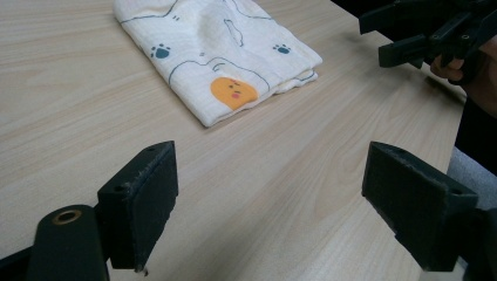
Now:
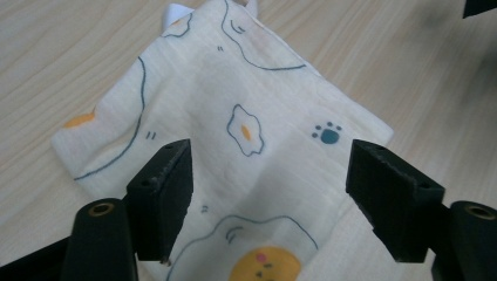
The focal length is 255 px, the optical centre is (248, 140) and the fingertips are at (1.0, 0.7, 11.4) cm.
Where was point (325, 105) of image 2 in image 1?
[282, 37]
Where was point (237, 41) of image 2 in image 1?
out of view
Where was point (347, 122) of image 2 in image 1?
[295, 47]
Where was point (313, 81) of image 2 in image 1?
[277, 26]
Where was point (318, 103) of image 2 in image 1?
[278, 35]
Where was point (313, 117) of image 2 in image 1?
[274, 40]
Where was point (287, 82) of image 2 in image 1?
[261, 23]
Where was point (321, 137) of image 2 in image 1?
[278, 49]
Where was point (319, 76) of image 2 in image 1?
[280, 25]
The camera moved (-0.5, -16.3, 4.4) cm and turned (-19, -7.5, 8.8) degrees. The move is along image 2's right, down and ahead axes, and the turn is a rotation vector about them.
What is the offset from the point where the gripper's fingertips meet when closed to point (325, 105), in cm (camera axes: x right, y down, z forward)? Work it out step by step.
In image 1: (282, 37)
Lens distortion: small
Corrected for the turn = (282, 37) rotated by (19, 7.5, -8.8) degrees = (301, -95)
Parallax in y = -95 - 105 = -200 px
Pixels from centre = -95 - 140 = -235 px
Depth = (focal length * move down - pixels from centre * move ahead) / parallax = (255 * (-16.3) - (-235) * 4.4) / (-200) = (-4156.5 - (-1034)) / (-200) = -3122.5 / (-200) = 15.6 cm
Right of the camera = (x - centre x) * depth / focal length = (325 - 248) * 15.6 / 255 = 4.7 cm
Down from the camera = (y - centre y) * depth / focal length = (105 - 140) * 15.6 / 255 = -2.1 cm
Offset = (right, down, depth) - fingertips = (4.7, -2.1, 15.6) - (1.0, 0.7, 11.4) = (3.7, -2.8, 4.2) cm
Would closing now pinch that exact spot? no
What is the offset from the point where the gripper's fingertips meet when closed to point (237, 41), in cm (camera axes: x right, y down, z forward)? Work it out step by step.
In image 1: out of view, so can't triangulate
Estimated depth ~ 16.4 cm
Right of the camera = (x - centre x) * depth / focal length = (237 - 248) * 16.4 / 255 = -0.7 cm
Down from the camera = (y - centre y) * depth / focal length = (41 - 140) * 16.4 / 255 = -6.4 cm
Offset = (right, down, depth) - fingertips = (-0.7, -6.4, 16.4) - (1.0, 0.7, 11.4) = (-1.7, -7.1, 5.0) cm
Would closing now pinch that exact spot? no
